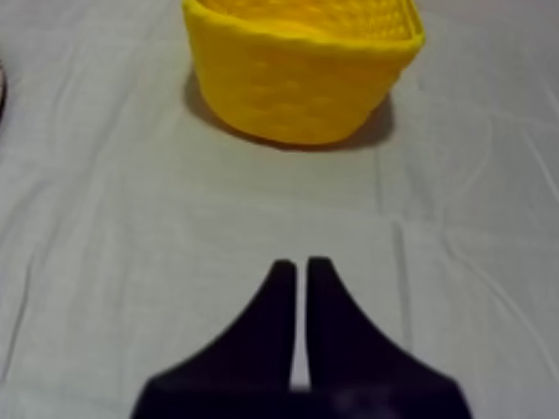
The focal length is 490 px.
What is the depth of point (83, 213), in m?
0.304
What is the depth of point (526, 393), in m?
0.283
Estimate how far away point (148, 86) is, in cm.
40.7
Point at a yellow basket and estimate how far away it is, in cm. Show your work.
Location: (313, 77)
Edge pixels: (191, 47), (420, 47)
Span in pixels = 420 - 191 = 229 px
Actual span: about 16.5 cm
Depth = focal length * actual span / span in pixels = 490 * 16.5 / 229 = 35.3 cm
